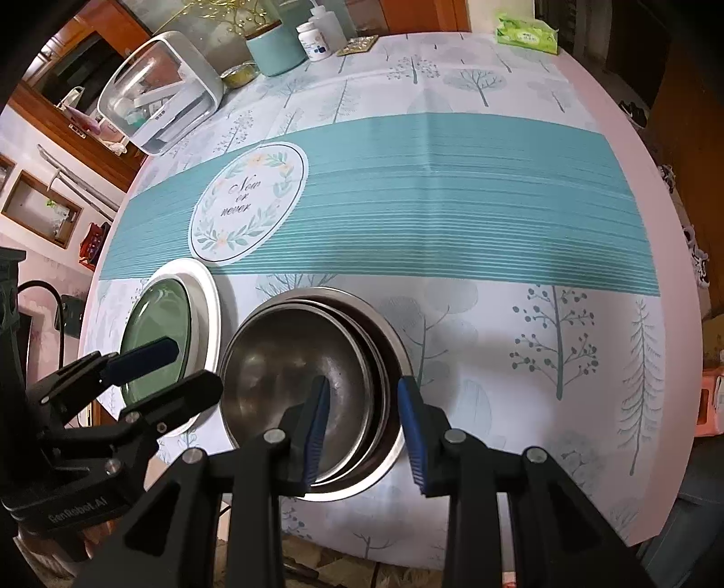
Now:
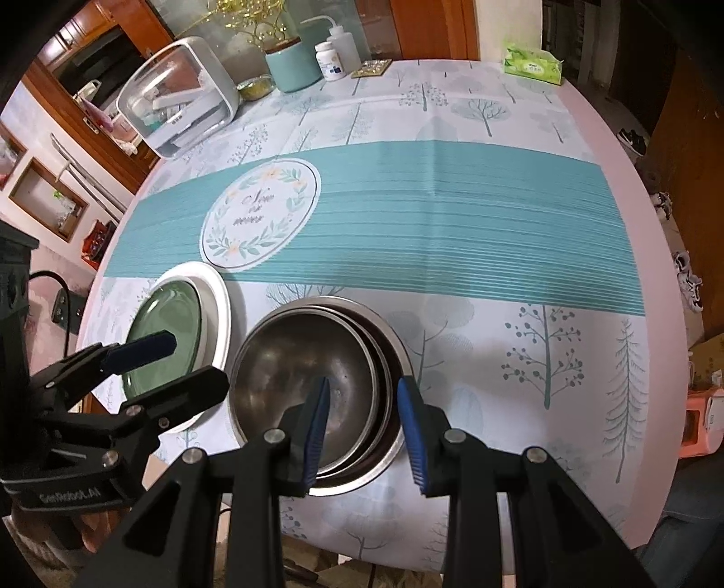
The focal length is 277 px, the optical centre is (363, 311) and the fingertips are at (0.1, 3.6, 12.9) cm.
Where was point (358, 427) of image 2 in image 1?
[355, 428]
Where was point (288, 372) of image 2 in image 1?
[275, 376]
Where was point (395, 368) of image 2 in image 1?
[392, 365]
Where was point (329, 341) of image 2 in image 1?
[318, 339]
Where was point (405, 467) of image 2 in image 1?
[406, 467]
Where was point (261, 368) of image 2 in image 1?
[248, 373]
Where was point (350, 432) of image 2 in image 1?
[347, 433]
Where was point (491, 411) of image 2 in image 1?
[500, 404]
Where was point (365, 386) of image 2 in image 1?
[360, 385]
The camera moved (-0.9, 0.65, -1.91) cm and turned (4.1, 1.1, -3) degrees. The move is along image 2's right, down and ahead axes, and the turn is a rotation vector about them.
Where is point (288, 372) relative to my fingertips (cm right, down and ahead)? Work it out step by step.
In image 1: (275, 376)
Lens distortion: too large to triangulate
Depth by eye ≈ 18.9 cm
Right of the camera ≈ -5.3 cm
Down from the camera ≈ 4.4 cm
From the fingertips = (right, down, depth) − fingertips = (-5.3, 4.4, 18.9) − (0.1, 3.6, 12.9) = (-5.4, 0.8, 6.0) cm
Between the fingers? no
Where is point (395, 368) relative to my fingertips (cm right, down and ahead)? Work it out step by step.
In image 1: (392, 365)
Lens distortion: small
With the camera's turn undone = (392, 365) rotated by (-4.1, -1.1, 3) degrees = (384, 387)
Shift in y = 387 − 368 = 19 px
Pixels from centre = 387 − 311 = 76 px
Depth = (focal length × move down − pixels from centre × move ahead) ÷ shift = (277 × 0.65 − 76 × (-1.91)) ÷ 19 = (180.05 − (-145.16)) ÷ 19 = 325.21 ÷ 19 = 17.1 cm
Right of the camera = (x − centre x) × depth ÷ focal length = (395 − 363) × 17.1 ÷ 277 = 2.0 cm
Down from the camera = (y − centre y) × depth ÷ focal length = (368 − 311) × 17.1 ÷ 277 = 3.5 cm
From the fingertips = (right, down, depth) − fingertips = (2.0, 3.5, 17.1) − (0.1, 3.6, 12.9) = (1.9, -0.1, 4.2) cm
Between the fingers? no
